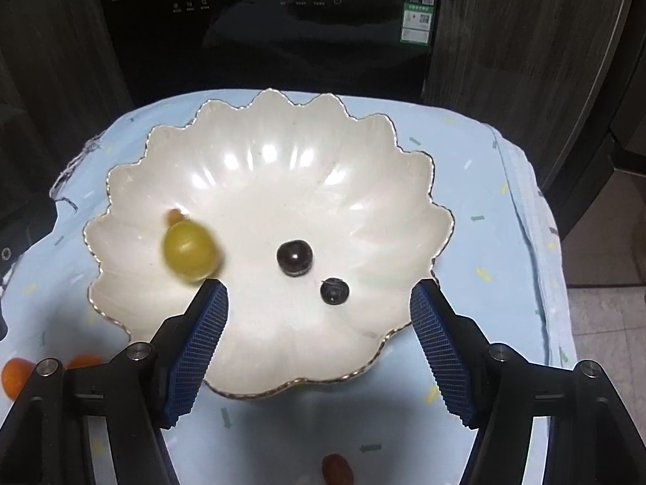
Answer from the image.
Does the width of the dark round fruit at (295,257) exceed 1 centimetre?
Yes.
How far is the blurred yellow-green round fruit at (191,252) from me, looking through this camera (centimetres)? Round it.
Looks like 23 centimetres.
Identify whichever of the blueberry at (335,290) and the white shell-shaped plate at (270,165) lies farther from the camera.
The white shell-shaped plate.
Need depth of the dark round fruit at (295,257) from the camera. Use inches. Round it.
Roughly 10 inches.
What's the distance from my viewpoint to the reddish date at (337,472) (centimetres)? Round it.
Its depth is about 16 centimetres.
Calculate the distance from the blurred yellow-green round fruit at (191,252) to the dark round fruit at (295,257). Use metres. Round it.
Straight line: 0.08 metres.
